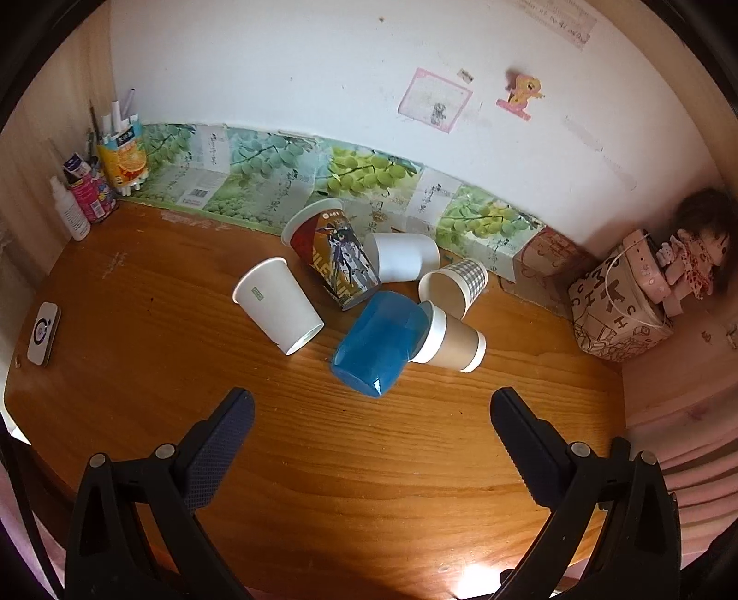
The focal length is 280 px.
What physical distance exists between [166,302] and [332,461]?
10.92 inches

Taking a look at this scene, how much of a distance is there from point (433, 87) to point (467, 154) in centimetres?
10.7

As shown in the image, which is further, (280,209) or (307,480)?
(280,209)

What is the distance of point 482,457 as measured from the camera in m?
0.299

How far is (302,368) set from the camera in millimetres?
304

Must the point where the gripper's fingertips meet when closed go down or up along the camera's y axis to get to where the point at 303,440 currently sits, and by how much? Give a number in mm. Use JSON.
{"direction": "down", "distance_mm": 103}

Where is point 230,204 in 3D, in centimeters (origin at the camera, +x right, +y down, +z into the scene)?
(-21.6, -16.2, 38.4)

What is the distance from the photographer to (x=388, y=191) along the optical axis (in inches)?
16.27

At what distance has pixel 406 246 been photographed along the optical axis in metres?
0.346

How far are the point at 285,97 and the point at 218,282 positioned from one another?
0.265 meters

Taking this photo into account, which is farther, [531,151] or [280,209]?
[280,209]

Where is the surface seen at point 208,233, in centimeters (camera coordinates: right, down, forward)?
(-23.3, -10.9, 35.3)

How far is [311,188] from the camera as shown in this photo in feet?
1.389

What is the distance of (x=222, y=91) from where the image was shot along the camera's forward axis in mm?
276

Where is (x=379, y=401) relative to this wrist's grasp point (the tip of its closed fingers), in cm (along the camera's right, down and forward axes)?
(1.2, 7.0, 17.6)

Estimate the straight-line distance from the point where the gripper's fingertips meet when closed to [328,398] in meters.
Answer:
0.182

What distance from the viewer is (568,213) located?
35.4 centimetres

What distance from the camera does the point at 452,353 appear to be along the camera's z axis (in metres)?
0.297

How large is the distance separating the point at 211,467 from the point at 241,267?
315mm

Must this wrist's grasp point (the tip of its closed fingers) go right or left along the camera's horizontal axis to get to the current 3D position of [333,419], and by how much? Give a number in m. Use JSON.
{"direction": "left", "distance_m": 0.039}

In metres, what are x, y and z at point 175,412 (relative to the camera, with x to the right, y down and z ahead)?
(-0.211, 0.114, 0.241)

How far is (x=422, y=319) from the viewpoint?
29.5 cm

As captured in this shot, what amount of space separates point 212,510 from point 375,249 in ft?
1.159

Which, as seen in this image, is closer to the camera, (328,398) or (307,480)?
(307,480)

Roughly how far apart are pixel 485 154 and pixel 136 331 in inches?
20.08
